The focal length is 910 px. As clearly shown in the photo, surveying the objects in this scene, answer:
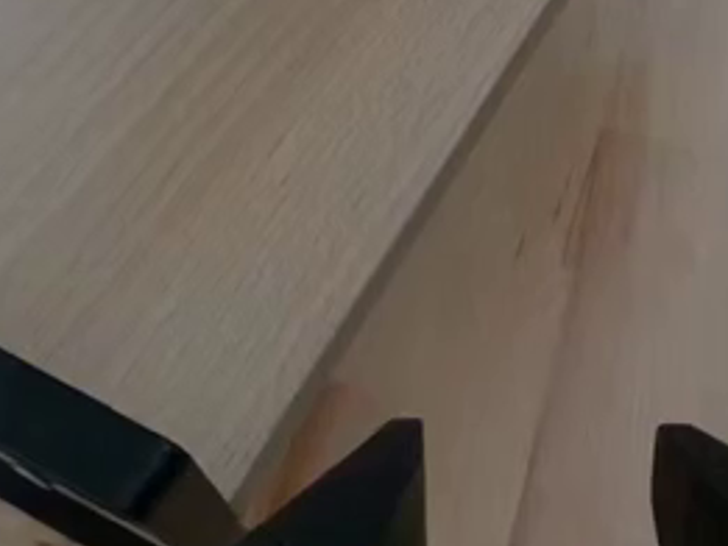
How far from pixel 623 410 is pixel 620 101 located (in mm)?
140

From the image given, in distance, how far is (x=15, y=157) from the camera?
0.189 m

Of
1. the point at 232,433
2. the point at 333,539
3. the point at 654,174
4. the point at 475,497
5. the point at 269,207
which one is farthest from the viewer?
the point at 654,174

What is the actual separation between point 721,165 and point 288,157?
0.235 meters

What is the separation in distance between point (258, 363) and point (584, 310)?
19.1 cm

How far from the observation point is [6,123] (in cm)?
19.3

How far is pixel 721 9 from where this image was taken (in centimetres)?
39.8

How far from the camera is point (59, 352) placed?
0.545ft

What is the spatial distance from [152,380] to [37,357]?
0.068 feet

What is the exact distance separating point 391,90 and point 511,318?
0.153 m

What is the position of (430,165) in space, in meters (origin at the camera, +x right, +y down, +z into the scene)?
(0.014, -0.021, 0.183)

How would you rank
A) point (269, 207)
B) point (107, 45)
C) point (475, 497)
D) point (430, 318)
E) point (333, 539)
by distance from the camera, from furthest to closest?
point (430, 318) > point (475, 497) > point (107, 45) > point (269, 207) > point (333, 539)

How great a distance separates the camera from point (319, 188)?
181 mm

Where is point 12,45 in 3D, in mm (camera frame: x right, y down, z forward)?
(-73, -48, 203)

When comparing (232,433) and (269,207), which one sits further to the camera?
(269,207)

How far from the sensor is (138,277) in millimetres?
173

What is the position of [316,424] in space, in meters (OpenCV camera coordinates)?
(-0.015, 0.052, 0.311)

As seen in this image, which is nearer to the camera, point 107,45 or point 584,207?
point 107,45

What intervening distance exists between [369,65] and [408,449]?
0.388ft

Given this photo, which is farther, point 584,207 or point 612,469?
point 584,207

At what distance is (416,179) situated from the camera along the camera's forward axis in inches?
7.13

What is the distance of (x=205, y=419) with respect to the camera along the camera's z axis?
0.520 ft

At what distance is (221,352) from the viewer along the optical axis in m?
0.164
